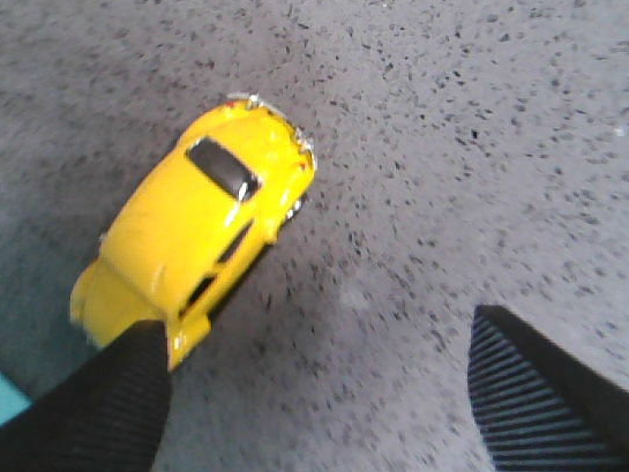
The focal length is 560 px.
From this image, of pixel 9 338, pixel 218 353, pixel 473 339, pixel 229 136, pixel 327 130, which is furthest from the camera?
pixel 9 338

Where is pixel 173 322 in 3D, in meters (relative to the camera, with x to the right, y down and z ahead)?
(-0.043, 0.026, 0.178)

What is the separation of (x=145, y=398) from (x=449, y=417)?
139mm

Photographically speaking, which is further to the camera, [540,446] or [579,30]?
[579,30]

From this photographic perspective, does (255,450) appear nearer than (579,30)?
No

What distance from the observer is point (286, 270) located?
21.7 cm

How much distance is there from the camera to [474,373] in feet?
0.355

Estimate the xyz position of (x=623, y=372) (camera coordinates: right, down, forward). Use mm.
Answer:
(104, 45, 190)

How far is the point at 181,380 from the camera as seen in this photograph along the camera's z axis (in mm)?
233

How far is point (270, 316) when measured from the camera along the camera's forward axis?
221 mm

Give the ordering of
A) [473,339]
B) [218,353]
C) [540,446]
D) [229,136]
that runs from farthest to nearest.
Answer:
[218,353], [229,136], [473,339], [540,446]

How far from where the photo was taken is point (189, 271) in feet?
0.567

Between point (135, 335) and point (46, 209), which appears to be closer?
point (135, 335)

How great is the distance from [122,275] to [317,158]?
0.079 meters

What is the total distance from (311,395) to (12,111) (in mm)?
169

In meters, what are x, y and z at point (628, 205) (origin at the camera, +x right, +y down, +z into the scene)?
(0.103, -0.010, 0.184)

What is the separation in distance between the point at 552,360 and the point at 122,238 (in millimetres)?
132

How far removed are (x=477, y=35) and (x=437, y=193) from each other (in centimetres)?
5.6

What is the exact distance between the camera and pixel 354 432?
8.56 inches

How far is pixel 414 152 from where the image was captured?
199 millimetres

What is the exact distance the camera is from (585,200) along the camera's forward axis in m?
0.187

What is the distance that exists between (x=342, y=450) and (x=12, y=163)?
17.8 centimetres

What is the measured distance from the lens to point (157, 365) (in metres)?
0.102
